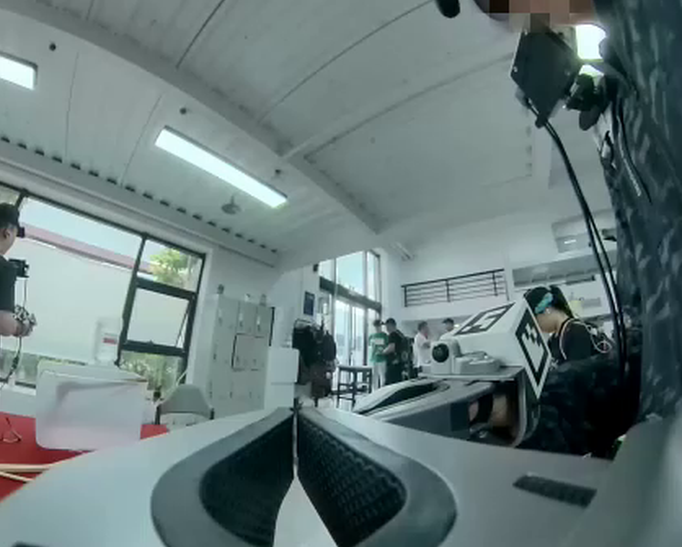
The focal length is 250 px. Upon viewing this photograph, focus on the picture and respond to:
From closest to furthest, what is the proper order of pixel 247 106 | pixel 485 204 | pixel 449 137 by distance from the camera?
pixel 247 106 < pixel 449 137 < pixel 485 204

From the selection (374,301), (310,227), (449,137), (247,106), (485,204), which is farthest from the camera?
(374,301)

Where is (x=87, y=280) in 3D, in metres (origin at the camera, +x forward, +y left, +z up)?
(2.114, 3.137, -0.050)

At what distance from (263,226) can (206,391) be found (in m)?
2.394

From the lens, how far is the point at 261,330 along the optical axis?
3.357 metres

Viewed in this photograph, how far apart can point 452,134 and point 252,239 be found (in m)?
3.117

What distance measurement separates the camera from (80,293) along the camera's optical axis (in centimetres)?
202.0

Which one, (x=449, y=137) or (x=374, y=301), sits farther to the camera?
(x=374, y=301)

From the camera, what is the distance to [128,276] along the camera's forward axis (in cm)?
256.6

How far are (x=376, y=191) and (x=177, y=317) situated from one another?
321.3 cm

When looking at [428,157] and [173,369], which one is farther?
[173,369]

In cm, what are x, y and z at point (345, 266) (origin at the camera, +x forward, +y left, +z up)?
(491.8, -8.5, 13.0)

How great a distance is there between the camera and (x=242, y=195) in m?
2.748

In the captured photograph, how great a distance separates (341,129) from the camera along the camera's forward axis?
1.925m

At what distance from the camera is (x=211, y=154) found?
1635 mm

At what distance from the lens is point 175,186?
246.3cm

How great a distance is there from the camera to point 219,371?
8.937 feet

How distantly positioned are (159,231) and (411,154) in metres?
3.259

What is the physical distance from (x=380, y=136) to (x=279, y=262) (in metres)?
2.778

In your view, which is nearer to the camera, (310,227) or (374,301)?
(310,227)

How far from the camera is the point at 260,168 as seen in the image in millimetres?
2368

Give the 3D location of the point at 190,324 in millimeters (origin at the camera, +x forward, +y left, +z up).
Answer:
(3168, 2219, -752)

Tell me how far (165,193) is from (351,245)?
255.9cm
